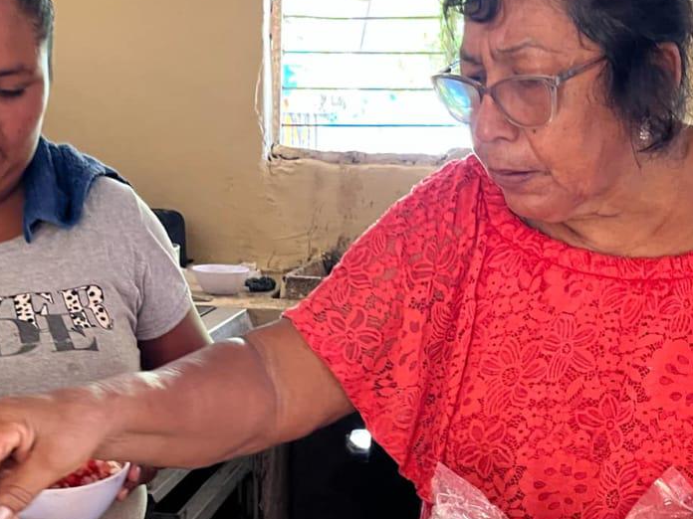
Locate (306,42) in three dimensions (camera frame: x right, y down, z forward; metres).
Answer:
(-0.14, -0.77, 3.97)

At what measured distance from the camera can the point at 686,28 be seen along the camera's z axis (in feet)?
4.44

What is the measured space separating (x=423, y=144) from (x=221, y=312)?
104 cm

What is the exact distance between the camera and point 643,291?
139 centimetres

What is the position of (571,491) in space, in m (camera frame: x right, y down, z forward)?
(0.29, 0.30, 1.39)

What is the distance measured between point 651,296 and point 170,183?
2826 millimetres

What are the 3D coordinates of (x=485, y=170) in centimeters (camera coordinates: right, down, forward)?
(19, -12, 146)

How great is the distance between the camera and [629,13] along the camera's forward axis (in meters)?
1.28

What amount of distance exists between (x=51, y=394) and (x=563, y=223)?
2.21ft

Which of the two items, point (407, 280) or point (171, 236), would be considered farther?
point (171, 236)

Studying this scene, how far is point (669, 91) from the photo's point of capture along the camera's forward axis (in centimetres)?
136

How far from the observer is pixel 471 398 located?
143 cm

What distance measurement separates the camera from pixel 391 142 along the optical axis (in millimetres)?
3998

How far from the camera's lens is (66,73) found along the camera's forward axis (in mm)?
3984

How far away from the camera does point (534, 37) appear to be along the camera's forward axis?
128 cm

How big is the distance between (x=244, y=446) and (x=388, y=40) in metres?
2.78

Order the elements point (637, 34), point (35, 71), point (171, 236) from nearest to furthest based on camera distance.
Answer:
point (637, 34), point (35, 71), point (171, 236)

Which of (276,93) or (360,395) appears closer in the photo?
(360,395)

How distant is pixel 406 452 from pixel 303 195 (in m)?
2.54

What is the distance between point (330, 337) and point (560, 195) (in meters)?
0.35

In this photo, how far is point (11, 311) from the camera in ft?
5.26

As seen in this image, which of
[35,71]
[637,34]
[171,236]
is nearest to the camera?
[637,34]
